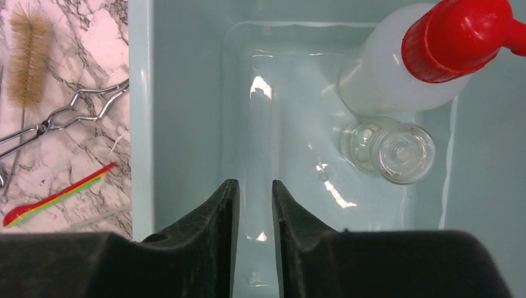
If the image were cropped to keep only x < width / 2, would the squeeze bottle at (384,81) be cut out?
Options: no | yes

yes

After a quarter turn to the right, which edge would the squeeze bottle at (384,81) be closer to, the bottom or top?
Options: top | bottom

bottom

